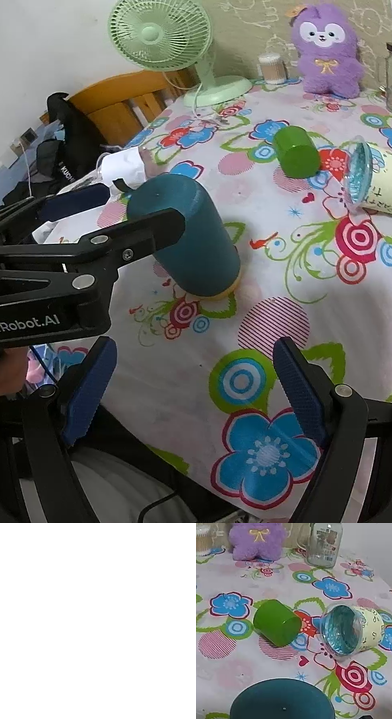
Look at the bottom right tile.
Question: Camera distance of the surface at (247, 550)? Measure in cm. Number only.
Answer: 49.9

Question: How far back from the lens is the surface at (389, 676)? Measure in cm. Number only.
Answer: 29.4

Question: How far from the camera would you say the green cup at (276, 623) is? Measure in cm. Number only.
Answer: 28.1

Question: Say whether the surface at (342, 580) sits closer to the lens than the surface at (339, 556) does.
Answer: yes

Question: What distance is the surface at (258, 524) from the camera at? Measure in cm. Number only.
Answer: 47.4

